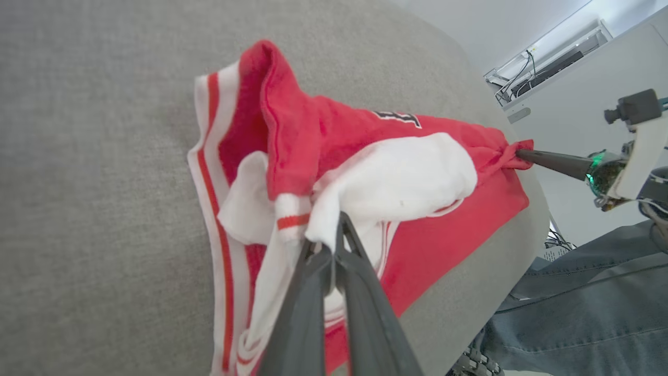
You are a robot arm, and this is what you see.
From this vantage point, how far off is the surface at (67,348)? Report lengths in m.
0.092 meters
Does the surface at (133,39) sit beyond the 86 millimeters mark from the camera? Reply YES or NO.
YES
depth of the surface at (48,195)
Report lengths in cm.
10.6 centimeters
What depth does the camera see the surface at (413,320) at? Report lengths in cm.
19.2 centimeters
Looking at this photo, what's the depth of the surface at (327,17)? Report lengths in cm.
27.7 centimeters
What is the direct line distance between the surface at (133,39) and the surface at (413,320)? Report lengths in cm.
26.9 centimeters
